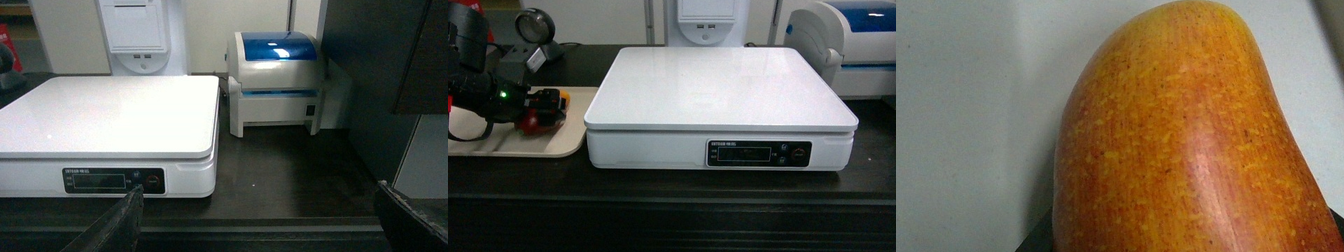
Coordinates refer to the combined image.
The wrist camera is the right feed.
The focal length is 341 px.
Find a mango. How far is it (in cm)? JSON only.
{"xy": [1187, 165], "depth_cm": 5.8}
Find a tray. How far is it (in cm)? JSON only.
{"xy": [959, 38], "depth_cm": 12.0}
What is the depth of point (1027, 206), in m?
0.106
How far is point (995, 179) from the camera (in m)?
0.108
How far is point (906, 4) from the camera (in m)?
0.122
